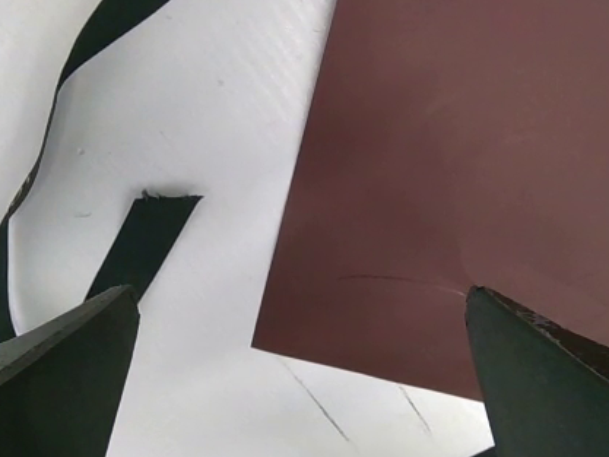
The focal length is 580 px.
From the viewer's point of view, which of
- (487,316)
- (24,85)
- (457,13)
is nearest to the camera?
(487,316)

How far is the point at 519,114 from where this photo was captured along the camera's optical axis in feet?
0.777

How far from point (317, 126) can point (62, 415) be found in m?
0.165

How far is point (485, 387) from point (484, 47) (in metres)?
0.143

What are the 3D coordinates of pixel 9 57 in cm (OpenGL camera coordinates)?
(-12.4, 7.1, -24.0)

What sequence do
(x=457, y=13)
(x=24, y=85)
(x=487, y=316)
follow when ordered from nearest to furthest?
1. (x=487, y=316)
2. (x=457, y=13)
3. (x=24, y=85)

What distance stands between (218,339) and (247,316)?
0.065ft

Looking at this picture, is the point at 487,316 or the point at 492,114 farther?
the point at 492,114

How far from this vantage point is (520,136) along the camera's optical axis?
240 mm

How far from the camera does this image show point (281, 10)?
230 millimetres

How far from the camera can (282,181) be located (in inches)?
10.05

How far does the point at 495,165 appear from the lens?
24.5cm

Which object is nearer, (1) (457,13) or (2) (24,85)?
(1) (457,13)

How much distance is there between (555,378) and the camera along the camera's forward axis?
0.099 m

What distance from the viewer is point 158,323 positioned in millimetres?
283

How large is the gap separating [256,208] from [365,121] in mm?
61

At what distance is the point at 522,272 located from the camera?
0.262 meters

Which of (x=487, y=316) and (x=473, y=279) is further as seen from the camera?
(x=473, y=279)

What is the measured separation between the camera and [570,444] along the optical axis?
0.093 m

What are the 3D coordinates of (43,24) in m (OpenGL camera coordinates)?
(-0.107, 0.083, -0.235)

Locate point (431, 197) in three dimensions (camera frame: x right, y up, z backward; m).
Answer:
(0.053, 0.014, -0.253)

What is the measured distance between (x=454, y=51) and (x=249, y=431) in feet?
0.688

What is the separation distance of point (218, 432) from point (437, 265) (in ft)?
0.475
